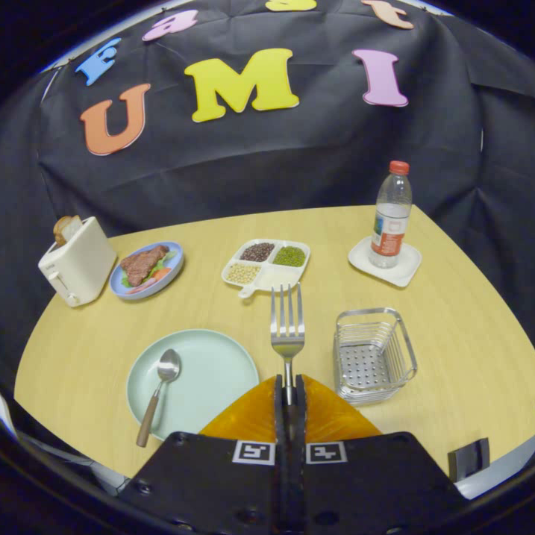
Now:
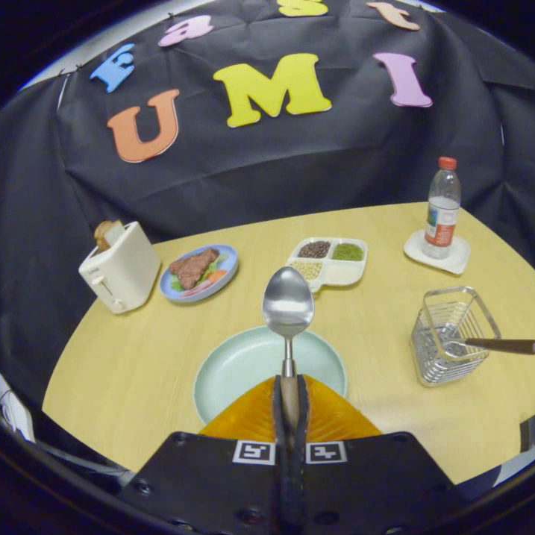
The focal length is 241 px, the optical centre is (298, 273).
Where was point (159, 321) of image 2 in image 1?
[107, 317]
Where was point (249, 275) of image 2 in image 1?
[192, 275]
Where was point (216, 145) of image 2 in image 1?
[180, 139]
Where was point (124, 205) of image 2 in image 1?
[90, 197]
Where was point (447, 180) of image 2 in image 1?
[397, 186]
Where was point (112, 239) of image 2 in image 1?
[69, 234]
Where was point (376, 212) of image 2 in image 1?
[330, 214]
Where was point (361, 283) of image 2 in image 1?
[296, 290]
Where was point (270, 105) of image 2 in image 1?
[236, 100]
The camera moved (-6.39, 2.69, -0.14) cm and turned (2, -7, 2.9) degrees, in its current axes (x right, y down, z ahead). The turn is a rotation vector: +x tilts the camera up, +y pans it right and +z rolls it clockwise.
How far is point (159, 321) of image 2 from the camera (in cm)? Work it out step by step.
In image 1: (107, 317)
Lens distortion: too large to triangulate
Estimated depth ≈ 41.6 cm
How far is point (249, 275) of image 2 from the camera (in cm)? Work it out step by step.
In image 1: (192, 275)
Lens distortion: too large to triangulate
Estimated depth ≈ 50.6 cm
